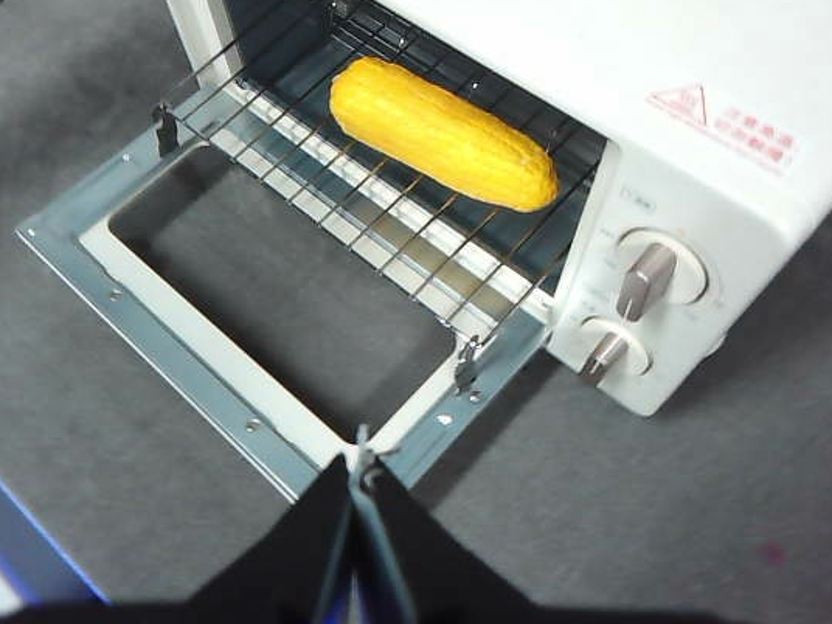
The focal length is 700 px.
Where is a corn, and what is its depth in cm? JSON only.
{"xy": [440, 129], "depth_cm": 35.6}
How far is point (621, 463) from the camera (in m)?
0.394
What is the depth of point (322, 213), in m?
0.450
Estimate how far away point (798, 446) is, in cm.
38.9
